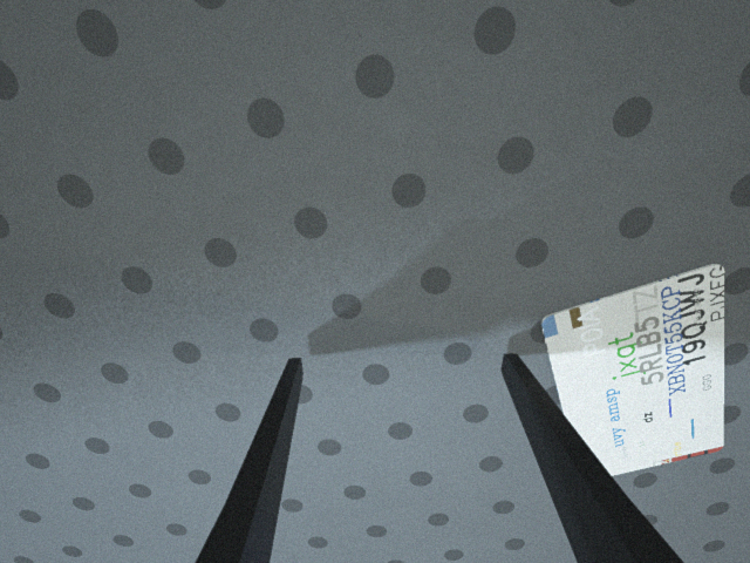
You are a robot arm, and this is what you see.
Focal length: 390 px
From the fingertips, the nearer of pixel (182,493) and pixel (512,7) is pixel (512,7).
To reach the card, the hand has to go right.
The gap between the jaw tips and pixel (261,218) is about 6.2 centimeters.
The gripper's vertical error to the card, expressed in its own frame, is 0.7 centimeters down.
